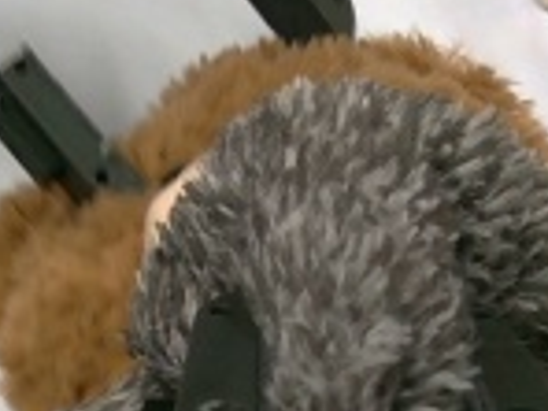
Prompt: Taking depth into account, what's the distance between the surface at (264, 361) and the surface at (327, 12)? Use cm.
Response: ~12.4cm

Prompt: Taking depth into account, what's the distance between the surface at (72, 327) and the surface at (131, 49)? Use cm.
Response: ~19.6cm

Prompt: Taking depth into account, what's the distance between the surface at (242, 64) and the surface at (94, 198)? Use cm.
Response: ~4.5cm

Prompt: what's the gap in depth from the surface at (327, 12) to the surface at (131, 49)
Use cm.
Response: ~13.9cm

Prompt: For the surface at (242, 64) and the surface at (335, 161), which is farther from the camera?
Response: The surface at (242, 64)

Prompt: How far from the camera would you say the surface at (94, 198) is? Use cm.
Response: ~16.5cm

